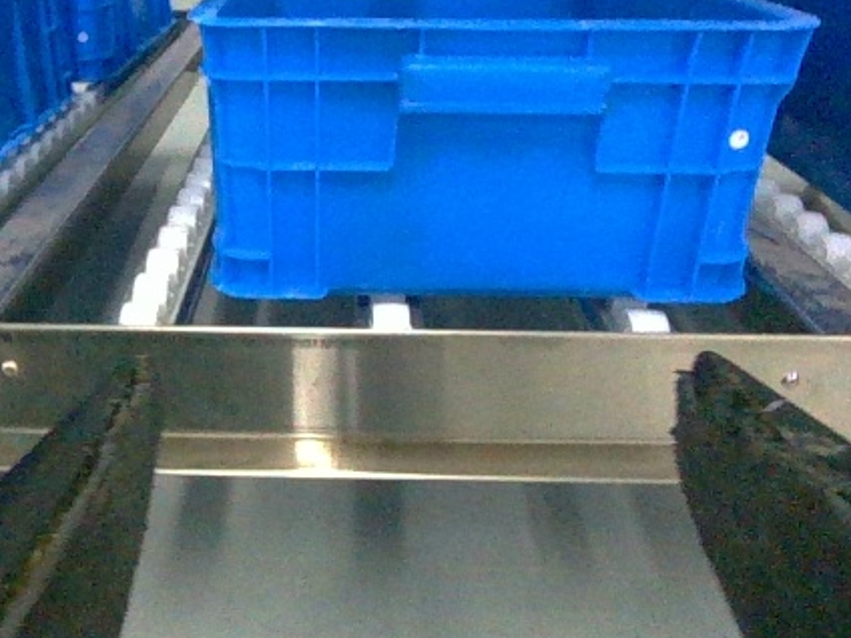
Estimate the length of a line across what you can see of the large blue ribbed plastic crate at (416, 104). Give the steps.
Physical size: about 29.7 cm
Opposite edges: (208, 102), (776, 108)
Size in pixels = sqrt((776 - 208)^2 + (108 - 102)^2) = 568 px
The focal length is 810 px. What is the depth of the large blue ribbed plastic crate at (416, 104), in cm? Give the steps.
Depth = focal length * physical size / size in pixels = 810 * 29.7 / 568 = 42.4 cm
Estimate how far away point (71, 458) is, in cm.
8.0
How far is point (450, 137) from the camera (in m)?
0.42
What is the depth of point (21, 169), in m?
0.71
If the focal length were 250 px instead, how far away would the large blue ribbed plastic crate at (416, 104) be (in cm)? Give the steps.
Depth = focal length * physical size / size in pixels = 250 * 29.7 / 568 = 13.1 cm
